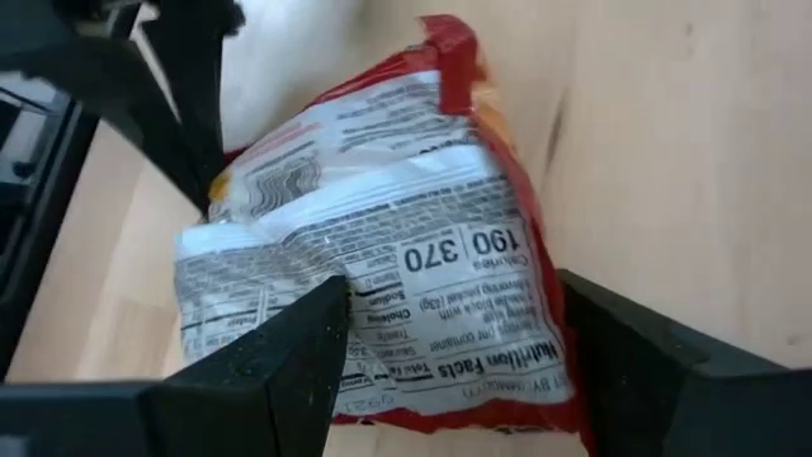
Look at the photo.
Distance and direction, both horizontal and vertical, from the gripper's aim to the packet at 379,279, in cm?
1.7 to the left / 0.9 up

